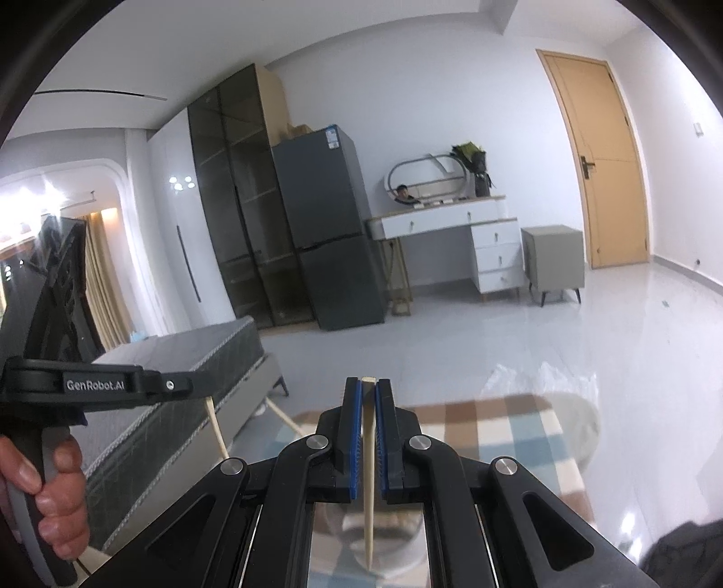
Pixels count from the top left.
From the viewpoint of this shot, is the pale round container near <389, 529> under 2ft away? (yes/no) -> Yes
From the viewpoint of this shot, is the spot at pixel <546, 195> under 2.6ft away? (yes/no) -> No
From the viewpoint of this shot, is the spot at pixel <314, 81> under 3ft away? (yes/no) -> No
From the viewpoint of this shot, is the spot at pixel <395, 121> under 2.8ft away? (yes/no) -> No
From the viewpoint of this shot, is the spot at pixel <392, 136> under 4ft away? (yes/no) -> No
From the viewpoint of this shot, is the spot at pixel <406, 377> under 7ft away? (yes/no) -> Yes
